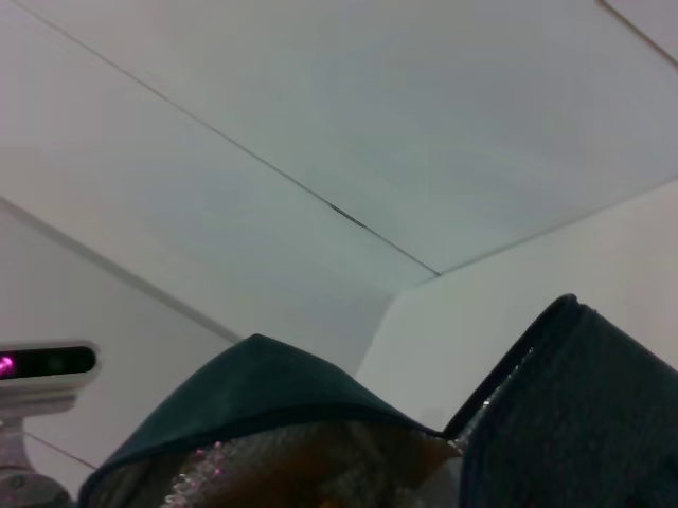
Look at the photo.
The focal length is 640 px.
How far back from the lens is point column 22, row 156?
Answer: The distance from the camera to point column 22, row 156 is 879mm.
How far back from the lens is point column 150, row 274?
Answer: The distance from the camera to point column 150, row 274 is 1140mm.
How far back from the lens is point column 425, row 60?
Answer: The distance from the camera to point column 425, row 60 is 450mm.
